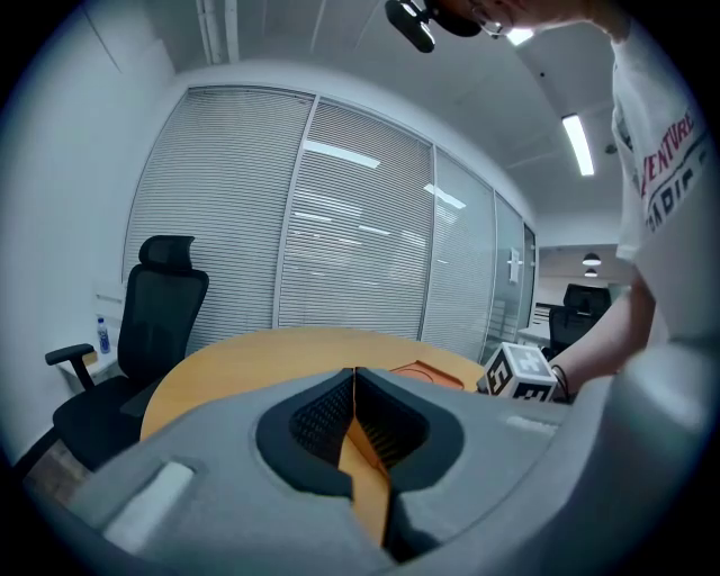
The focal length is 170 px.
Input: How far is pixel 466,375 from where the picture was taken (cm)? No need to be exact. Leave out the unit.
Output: 49
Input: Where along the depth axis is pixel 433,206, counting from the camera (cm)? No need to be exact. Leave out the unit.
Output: 131
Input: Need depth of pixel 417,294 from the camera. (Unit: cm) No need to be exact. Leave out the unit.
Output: 131
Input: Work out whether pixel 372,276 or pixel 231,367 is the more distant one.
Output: pixel 372,276
